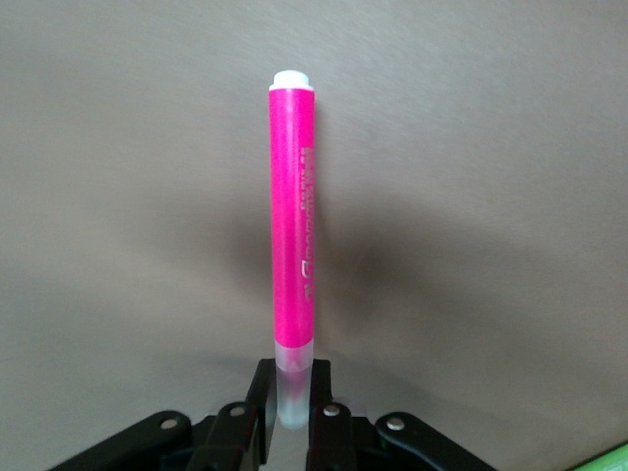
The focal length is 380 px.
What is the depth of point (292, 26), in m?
0.140
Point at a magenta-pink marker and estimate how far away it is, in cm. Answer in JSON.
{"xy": [290, 93], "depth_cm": 11.3}
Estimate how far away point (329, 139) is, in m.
0.148
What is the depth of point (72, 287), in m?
0.170
